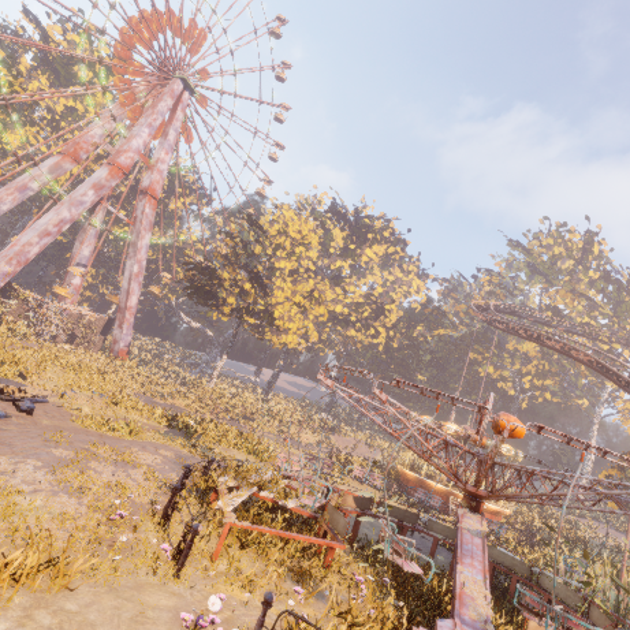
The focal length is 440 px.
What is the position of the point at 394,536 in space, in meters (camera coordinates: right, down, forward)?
(1.36, 3.58, 7.49)

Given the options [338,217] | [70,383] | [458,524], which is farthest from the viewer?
[338,217]

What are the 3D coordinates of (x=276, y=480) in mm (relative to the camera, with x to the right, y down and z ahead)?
(-952, 4505, 12911)

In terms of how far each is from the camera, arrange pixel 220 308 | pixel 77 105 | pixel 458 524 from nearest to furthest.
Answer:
pixel 458 524 → pixel 220 308 → pixel 77 105

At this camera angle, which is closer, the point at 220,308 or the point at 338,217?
the point at 220,308

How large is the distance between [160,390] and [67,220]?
14880 millimetres

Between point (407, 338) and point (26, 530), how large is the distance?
73.5 meters

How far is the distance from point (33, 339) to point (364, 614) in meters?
33.2

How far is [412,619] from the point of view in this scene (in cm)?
834

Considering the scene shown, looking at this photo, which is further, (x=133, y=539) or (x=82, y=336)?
(x=82, y=336)

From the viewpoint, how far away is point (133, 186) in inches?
2577

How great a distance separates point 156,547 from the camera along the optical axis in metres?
8.19

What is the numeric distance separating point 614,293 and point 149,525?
61859mm

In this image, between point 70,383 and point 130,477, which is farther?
point 70,383

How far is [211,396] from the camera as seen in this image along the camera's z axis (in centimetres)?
3658

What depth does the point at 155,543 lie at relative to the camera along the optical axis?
814cm

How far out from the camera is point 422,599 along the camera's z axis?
32.0 ft

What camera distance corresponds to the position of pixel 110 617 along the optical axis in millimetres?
5906

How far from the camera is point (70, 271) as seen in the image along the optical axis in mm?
42572

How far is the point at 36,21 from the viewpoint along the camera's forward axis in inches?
2240

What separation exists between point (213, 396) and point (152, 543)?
32.6m

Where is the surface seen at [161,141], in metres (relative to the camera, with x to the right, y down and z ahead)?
(-14.48, -16.94, 42.48)

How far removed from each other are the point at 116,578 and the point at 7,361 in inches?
716
